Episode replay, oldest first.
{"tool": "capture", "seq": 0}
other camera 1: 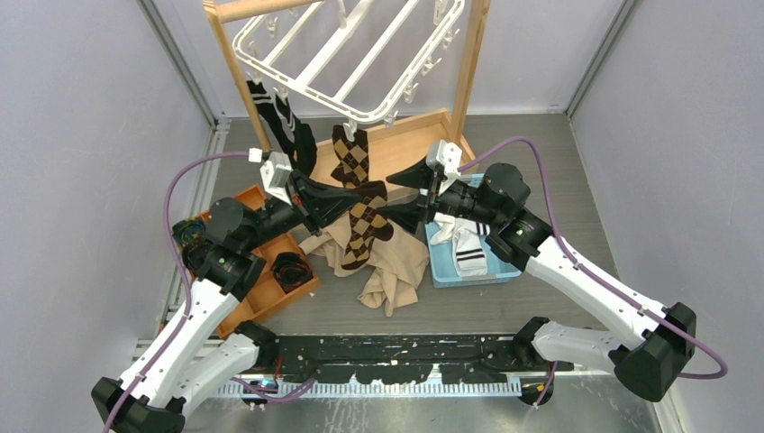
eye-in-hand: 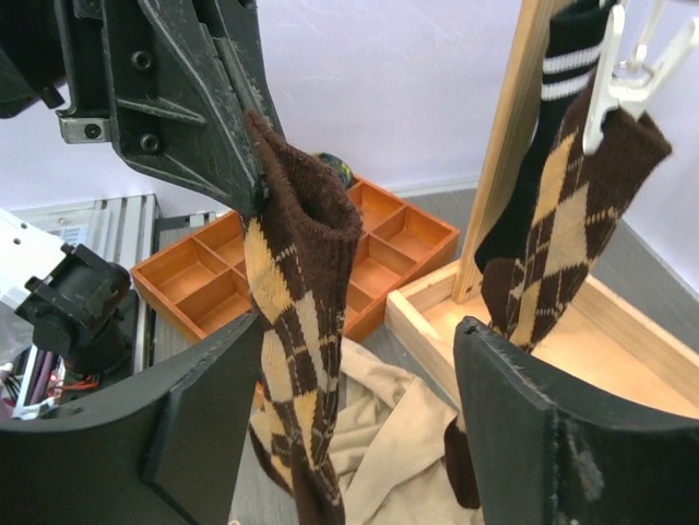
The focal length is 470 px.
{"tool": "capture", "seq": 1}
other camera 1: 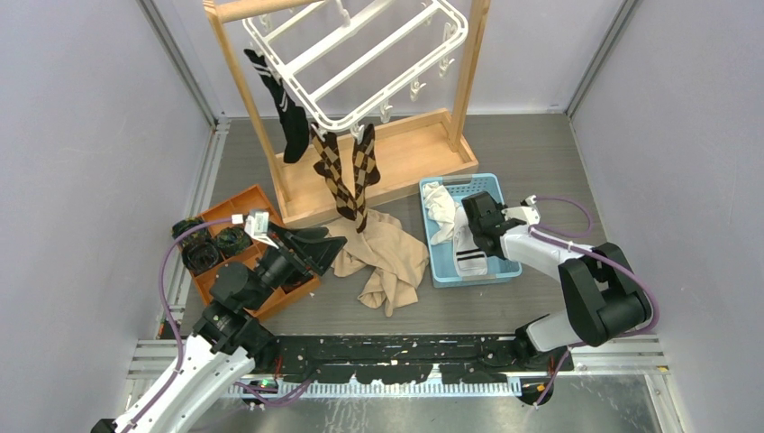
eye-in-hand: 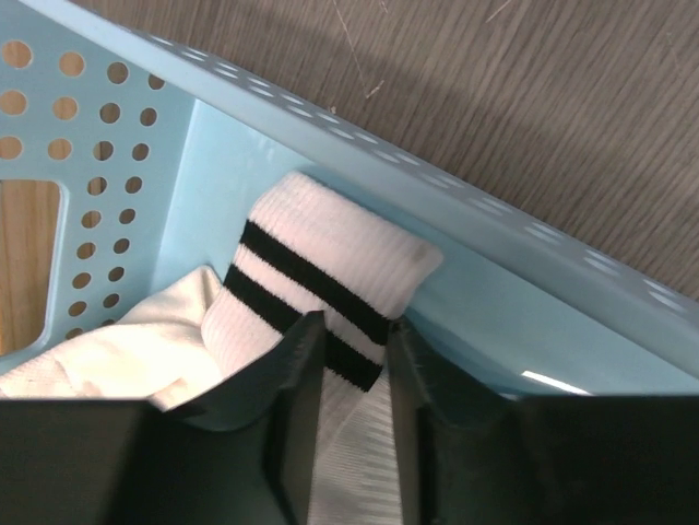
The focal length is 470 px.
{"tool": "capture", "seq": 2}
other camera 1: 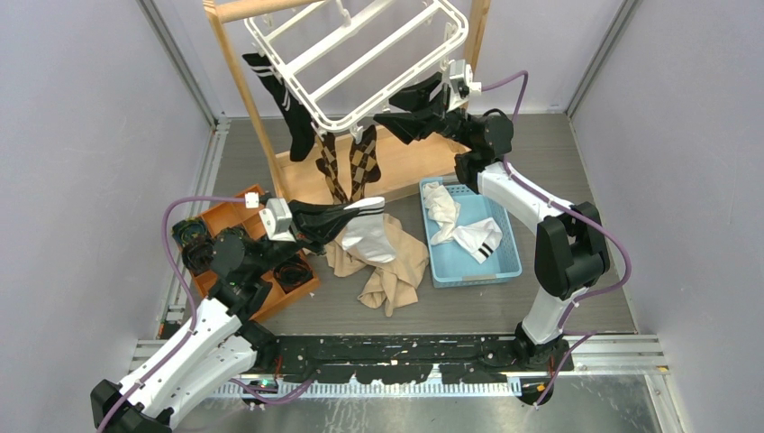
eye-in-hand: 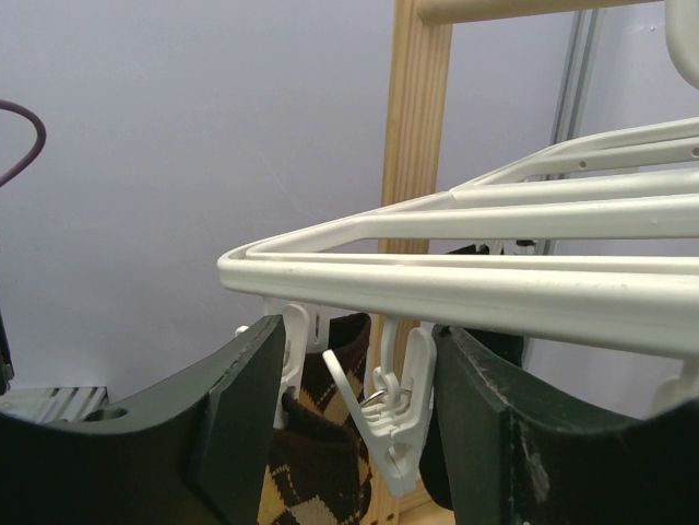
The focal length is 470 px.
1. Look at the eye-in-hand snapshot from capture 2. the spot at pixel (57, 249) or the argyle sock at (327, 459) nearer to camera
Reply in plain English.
Between the spot at pixel (57, 249) and the argyle sock at (327, 459), the one more in the foreground is the argyle sock at (327, 459).
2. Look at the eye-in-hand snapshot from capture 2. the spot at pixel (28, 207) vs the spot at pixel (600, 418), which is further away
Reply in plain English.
Between the spot at pixel (28, 207) and the spot at pixel (600, 418), the one lying at greater depth is the spot at pixel (28, 207).
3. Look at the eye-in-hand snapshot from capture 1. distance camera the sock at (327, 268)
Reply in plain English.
The range from the camera to the sock at (327, 268) is 6 inches.
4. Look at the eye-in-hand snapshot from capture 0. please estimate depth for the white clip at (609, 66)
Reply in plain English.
Seen from the camera, the white clip at (609, 66) lies at a depth of 7 inches.
